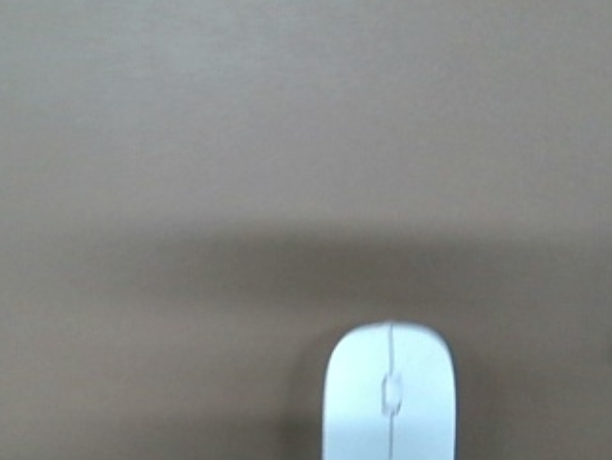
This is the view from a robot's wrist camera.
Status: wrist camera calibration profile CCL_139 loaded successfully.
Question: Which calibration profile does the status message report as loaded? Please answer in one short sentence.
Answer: The loaded calibration profile is CCL_139.

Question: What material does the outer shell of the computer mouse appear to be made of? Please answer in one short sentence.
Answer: It appears to be made of smooth plastic.

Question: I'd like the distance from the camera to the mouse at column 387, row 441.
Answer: 0.322 m.

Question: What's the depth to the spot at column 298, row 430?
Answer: 0.335 m.

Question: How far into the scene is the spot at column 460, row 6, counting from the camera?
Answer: 0.310 m.

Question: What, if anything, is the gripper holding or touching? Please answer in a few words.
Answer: Nothing that can be seen

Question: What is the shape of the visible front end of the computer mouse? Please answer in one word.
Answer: Rounded

